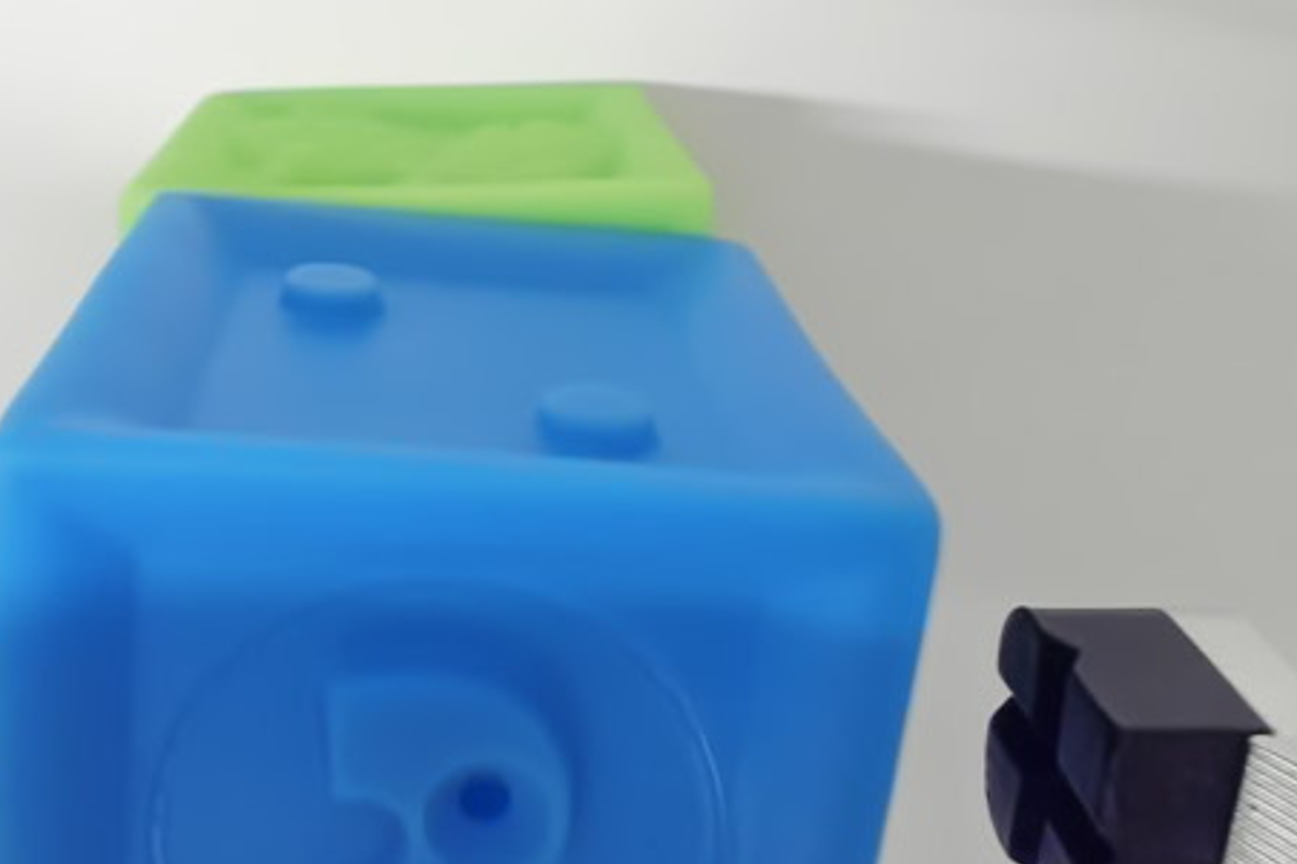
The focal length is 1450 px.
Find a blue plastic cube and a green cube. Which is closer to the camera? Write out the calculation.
Blue plastic cube: pixel (463, 569), depth ≈ 8.2 cm
Green cube: pixel (538, 153), depth ≈ 14.9 cm
Compare the depths: 8.2 < 14.9
Closer: blue plastic cube
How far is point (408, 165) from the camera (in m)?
0.146
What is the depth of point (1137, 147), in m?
0.177
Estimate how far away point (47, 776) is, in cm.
8.4
